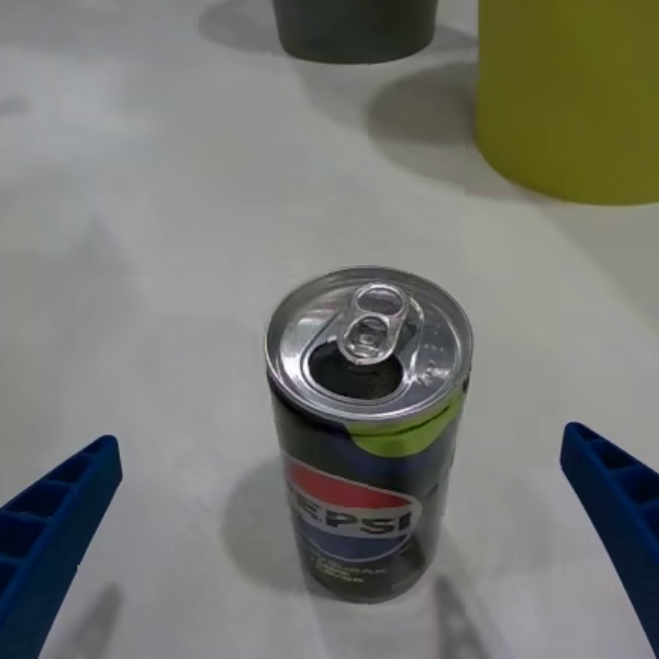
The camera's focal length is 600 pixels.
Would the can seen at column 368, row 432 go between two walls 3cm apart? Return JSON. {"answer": false}
